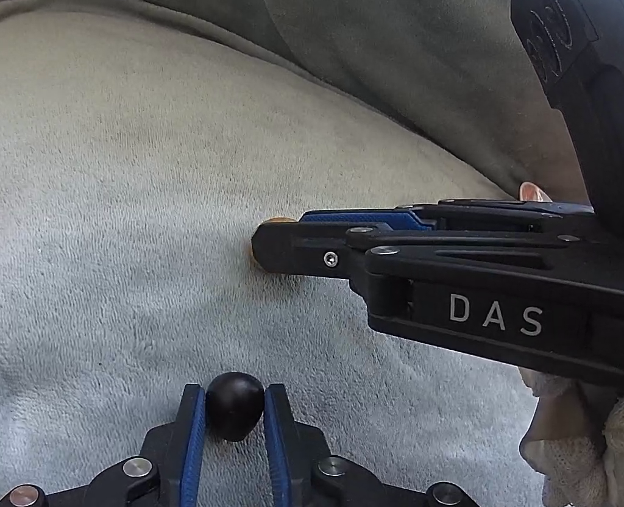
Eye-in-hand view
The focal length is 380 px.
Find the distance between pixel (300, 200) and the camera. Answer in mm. Pixel (300, 200) is at a depth of 192 mm.
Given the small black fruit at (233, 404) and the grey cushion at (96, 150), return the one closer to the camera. When the small black fruit at (233, 404) and the grey cushion at (96, 150) are compared by distance to the camera, the closer is the small black fruit.
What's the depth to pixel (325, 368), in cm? From the viewpoint of this photo, pixel (325, 368) is 15.2 cm away.
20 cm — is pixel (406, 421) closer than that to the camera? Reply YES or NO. YES
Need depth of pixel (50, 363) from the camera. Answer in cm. Pixel (50, 363) sits 9.7 cm from the camera.
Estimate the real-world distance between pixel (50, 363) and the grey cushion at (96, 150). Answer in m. A straight line from pixel (50, 363) to the grey cushion at (96, 150) would be 0.098 m long.
